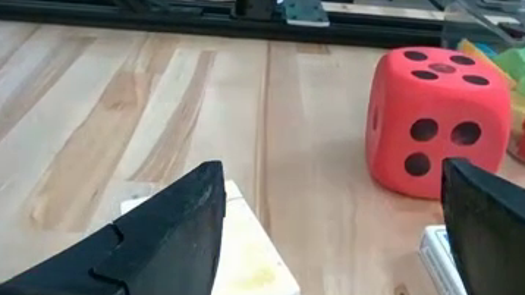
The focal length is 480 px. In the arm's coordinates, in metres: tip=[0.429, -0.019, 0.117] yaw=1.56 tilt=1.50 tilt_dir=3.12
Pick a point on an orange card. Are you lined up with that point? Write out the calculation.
Orange card: pixel (242, 272)
Going straight down, the gripper lands: below the image
Error right in the image ≈ -0.030 m
Error up in the image ≈ 0.082 m
Image right, in the arm's axes = (cos(yaw), sin(yaw)) = (cos(1.56), sin(1.56)) = (0.011, 1.000)
Image up, in the arm's axes = (-sin(yaw), cos(yaw)) = (-1.000, 0.011)
Move = error right × image right + error up × image up = -0.030 × (0.011, 1.000) + 0.082 × (-1.000, 0.011) = (-0.082, -0.029) m
Target = tip + move = (0.429, -0.019) + (-0.082, -0.029) = (0.347, -0.048) m
Distance to move = √((-0.082)² + (-0.029)²) = 0.087 m
Lined up (within 0.02 m)? 0.087 ≥ 0.02, so no
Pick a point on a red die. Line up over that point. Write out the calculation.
Red die: pixel (439, 121)
Going straight down, the gripper lands: below the image
Error right in the image ≈ 0.080 m
Error up in the image ≈ 0.166 m
Image right, in the arm's axes = (cos(yaw), sin(yaw)) = (cos(1.56), sin(1.56)) = (0.011, 1.000)
Image up, in the arm's axes = (-sin(yaw), cos(yaw)) = (-1.000, 0.011)
Move = error right × image right + error up × image up = 0.080 × (0.011, 1.000) + 0.166 × (-1.000, 0.011) = (-0.165, 0.082) m
Target = tip + move = (0.429, -0.019) + (-0.165, 0.082) = (0.264, 0.063) m
Distance to move = √((-0.165)² + 0.082²) = 0.184 m
Lined up before moving (within 0.02 m)? 0.184 ≥ 0.02, so no
